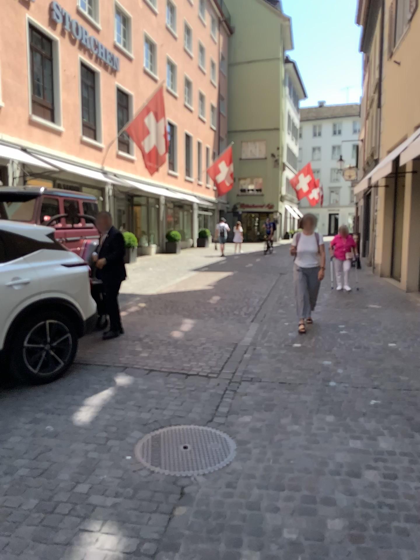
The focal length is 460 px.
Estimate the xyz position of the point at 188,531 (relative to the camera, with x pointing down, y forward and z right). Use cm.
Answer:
(129, 234, -12)

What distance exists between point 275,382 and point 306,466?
156 cm

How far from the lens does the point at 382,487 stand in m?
2.68

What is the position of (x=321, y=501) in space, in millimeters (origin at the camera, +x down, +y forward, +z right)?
(1247, 2572, 620)

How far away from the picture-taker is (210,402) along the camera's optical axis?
404 cm

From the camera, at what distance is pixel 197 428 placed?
3.49 m

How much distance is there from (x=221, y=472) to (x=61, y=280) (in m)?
2.55

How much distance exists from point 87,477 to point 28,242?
8.61ft

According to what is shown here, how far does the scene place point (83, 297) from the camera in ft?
16.1

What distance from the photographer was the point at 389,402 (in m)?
3.96

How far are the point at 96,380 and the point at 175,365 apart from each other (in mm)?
880

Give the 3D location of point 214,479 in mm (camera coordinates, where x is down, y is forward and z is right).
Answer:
(1239, 2834, 22)

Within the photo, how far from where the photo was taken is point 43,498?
2.58 meters

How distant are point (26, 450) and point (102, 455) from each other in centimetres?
53

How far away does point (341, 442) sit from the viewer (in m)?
3.27

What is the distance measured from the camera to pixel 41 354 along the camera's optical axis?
443 cm

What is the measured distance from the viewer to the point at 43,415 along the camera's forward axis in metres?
3.67
